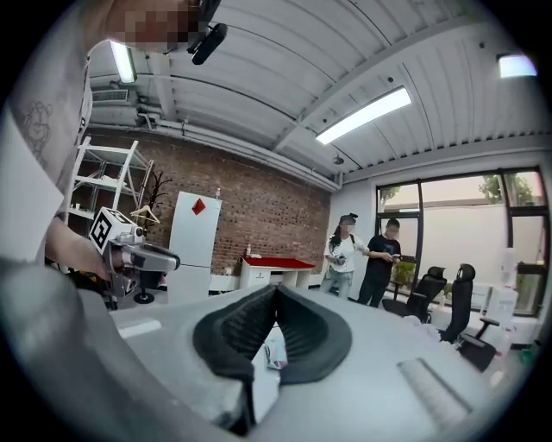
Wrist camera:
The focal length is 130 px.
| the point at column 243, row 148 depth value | 2.02 metres |
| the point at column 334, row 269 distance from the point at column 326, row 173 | 2.54 metres |
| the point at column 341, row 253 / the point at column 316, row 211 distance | 1.83 metres |
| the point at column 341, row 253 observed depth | 1.47 metres |
